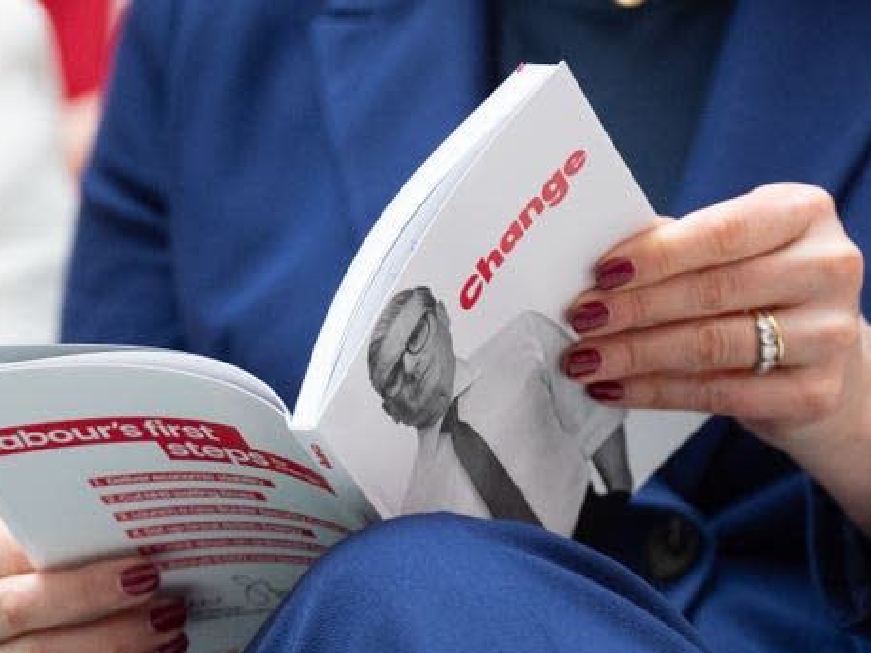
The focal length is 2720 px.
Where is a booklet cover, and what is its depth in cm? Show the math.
Position in the image: (364, 394)
Edge pixels: (17, 536), (648, 224)
Size in the image = √((648 - 17)² + (536 - 224)²) = 704 px
Actual size ≈ 23.0 cm
Distance from the camera = focal length × actual size / size in the image = 2720 × 23.0 / 704 = 88.9 cm
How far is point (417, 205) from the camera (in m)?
0.857
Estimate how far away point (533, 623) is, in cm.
83.6
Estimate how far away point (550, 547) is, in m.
0.868
